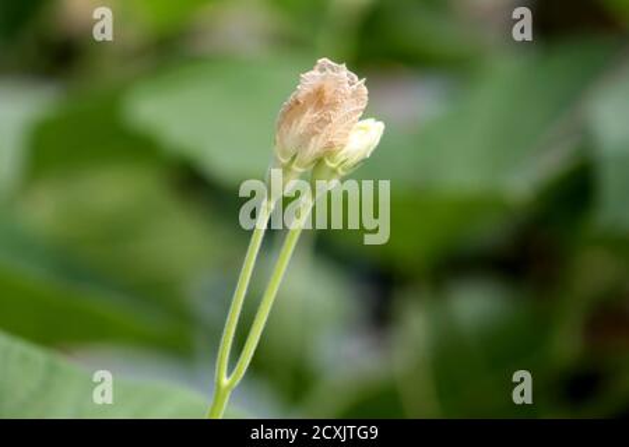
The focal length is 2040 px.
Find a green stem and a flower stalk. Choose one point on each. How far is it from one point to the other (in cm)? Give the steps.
Green stem: pixel (236, 312), depth ~ 59.0 cm
Flower stalk: pixel (297, 154), depth ~ 61.1 cm
Gap across the image ~ 5.0 cm
Depth gap = 61.1 - 59.0 = 2.1 cm
Total distance = sqrt(gap across the image**2 + depth gap**2) = sqrt(5.0**2 + 2.1**2) = 5.4 cm
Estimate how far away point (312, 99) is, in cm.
60.4
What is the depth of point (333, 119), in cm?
60.1
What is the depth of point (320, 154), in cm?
60.9
